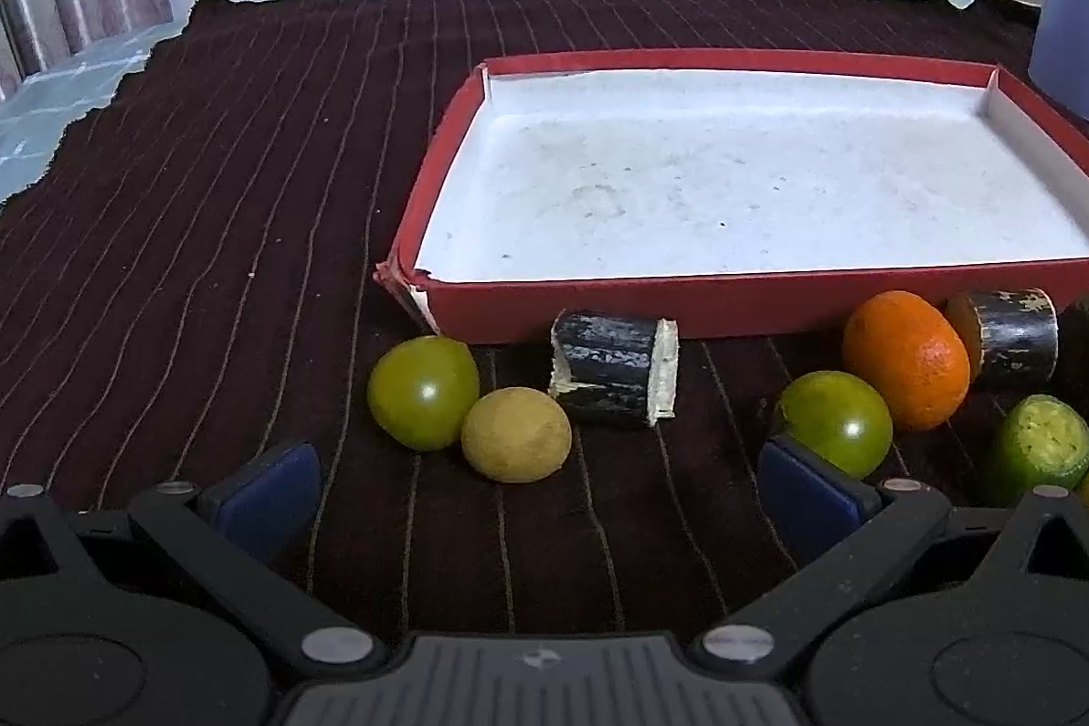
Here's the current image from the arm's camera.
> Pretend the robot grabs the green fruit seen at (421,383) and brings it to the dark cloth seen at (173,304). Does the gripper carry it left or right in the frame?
left
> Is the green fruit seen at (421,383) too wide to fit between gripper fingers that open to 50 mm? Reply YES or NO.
NO
